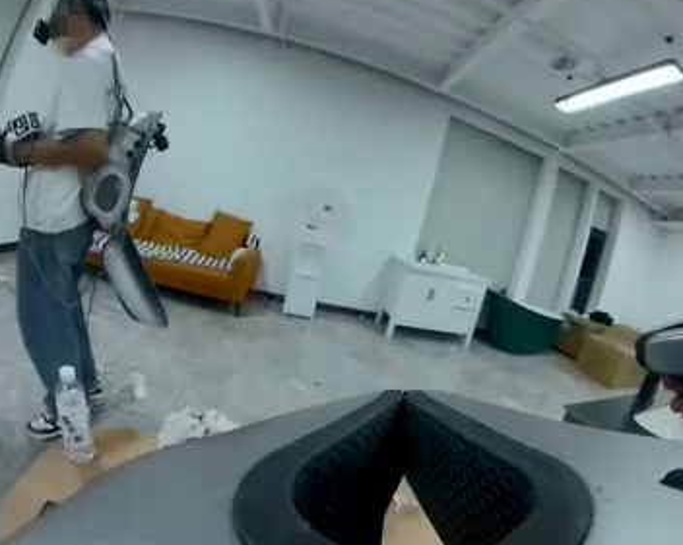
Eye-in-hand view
Report the depth value at point x=348, y=344. Report lengths in metres. -> approx. 2.52 m
dist point x=575, y=291 to point x=214, y=353? Report lengths in metres. -> approx. 4.95 m
Can you tell how far point x=455, y=198 is from the camera? Report lengths in metres. -> approx. 3.16 m
From this vantage point, how far off is point x=575, y=291? Report lengths in metres. -> approx. 3.81 m
Which of these two is further from the camera: point x=550, y=49, point x=257, y=113? -> point x=257, y=113
Ranking point x=414, y=177 and point x=214, y=353 by distance from the camera, which comes out farther? -> point x=414, y=177
What's the distance between point x=348, y=344 and point x=257, y=113? Report lengths in metres. -> approx. 2.41 m
